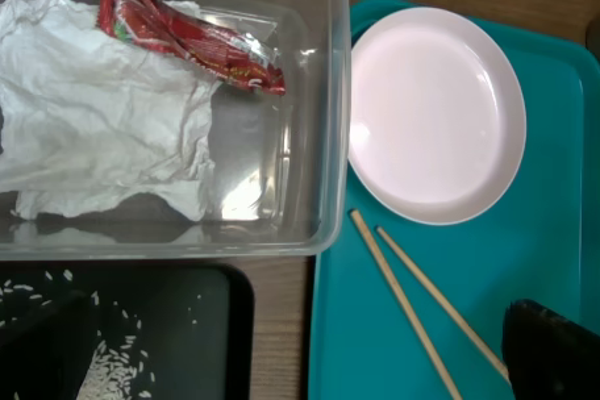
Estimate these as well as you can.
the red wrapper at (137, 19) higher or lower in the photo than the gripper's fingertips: higher
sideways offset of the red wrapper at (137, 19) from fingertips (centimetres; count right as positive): -10.9
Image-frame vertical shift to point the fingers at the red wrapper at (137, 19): up
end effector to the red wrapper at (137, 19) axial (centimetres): 22.5
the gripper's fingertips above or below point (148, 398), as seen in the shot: above
